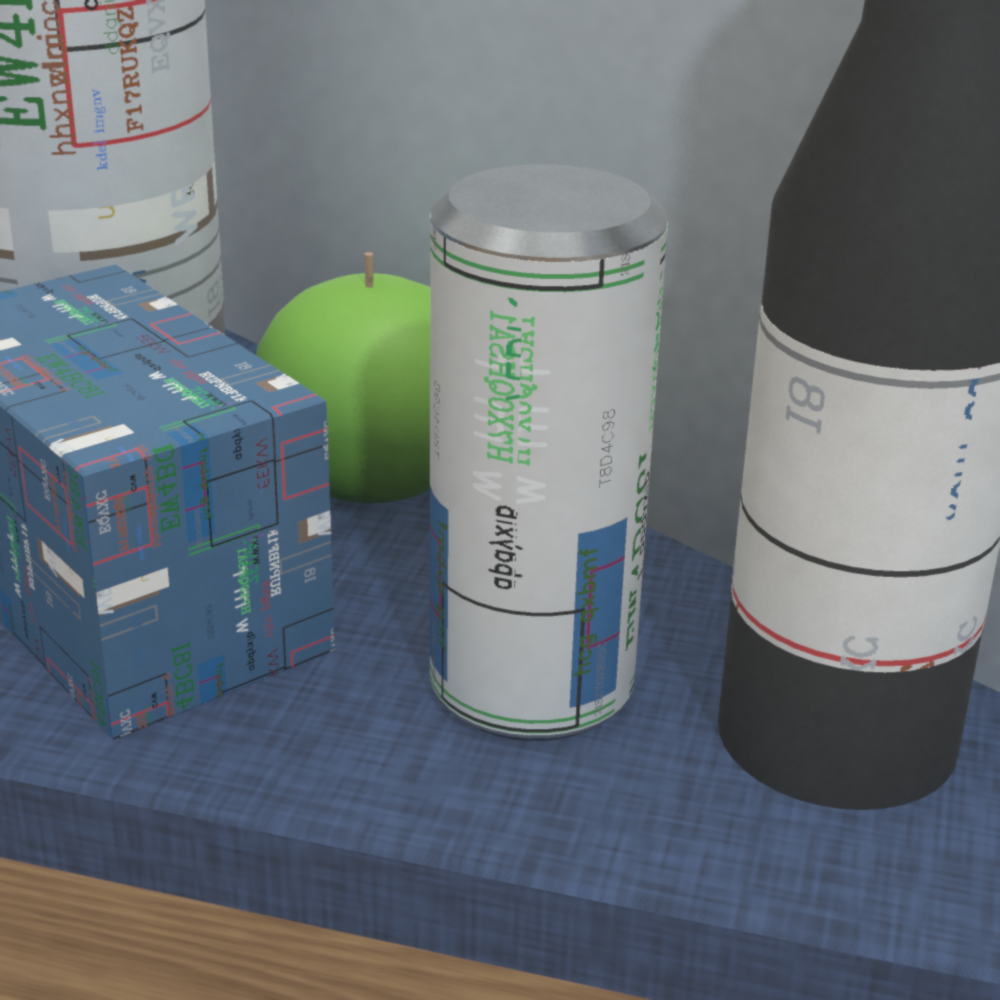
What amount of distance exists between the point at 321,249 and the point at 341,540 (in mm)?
124

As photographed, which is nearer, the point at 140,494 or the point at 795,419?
the point at 795,419

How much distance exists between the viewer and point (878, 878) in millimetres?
384

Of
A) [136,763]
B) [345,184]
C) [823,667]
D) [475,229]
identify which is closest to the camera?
[475,229]

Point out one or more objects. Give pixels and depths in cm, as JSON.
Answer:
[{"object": "box", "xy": [155, 501], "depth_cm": 39.9}]

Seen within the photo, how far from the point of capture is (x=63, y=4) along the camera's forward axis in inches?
18.44

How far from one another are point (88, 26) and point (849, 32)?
0.687 feet

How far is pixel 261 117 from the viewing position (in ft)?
1.906

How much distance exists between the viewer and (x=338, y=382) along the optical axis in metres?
0.486

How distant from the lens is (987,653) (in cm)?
44.6

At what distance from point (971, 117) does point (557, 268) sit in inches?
3.47

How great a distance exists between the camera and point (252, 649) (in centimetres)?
43.8

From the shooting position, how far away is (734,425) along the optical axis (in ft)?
1.574

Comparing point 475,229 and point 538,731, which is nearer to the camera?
point 475,229

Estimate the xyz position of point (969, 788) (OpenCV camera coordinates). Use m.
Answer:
(0.114, 0.070, 0.412)

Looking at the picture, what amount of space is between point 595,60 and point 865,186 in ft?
0.493

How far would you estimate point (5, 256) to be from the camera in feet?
1.655

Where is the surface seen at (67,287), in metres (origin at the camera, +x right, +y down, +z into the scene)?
(-0.121, -0.060, 0.477)
